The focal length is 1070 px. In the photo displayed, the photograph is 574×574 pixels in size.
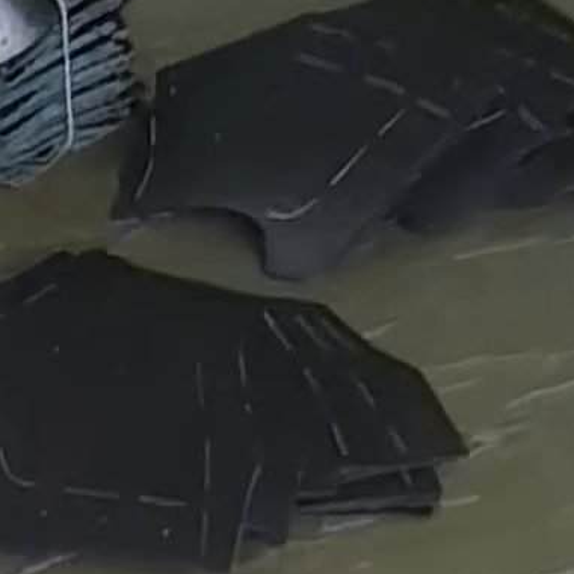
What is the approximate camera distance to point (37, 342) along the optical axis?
390mm

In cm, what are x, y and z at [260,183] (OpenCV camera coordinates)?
(-1.2, -4.4, 47.0)

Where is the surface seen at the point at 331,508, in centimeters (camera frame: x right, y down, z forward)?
(1.6, 7.7, 37.1)

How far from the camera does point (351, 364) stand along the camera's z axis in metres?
0.416

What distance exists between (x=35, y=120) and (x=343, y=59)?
0.451 ft

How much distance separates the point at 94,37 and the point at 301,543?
0.241 meters

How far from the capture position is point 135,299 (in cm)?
40.0

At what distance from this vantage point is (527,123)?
494 millimetres

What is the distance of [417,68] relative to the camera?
0.497 metres

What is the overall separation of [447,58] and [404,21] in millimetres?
35

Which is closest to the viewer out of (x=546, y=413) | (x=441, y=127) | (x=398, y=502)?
(x=398, y=502)

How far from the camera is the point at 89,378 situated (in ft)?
1.234

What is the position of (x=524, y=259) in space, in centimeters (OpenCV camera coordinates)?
(10.4, -1.1, 48.6)

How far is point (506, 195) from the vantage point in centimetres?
50.0

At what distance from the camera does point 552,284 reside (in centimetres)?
48.4

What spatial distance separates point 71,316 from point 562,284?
0.220 metres

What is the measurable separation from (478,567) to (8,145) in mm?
264

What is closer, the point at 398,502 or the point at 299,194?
the point at 398,502

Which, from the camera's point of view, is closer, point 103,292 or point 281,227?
point 103,292

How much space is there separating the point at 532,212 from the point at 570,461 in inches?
5.38

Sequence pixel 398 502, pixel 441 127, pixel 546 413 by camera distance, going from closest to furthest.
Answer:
pixel 398 502, pixel 546 413, pixel 441 127

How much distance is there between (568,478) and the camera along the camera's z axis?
400 mm
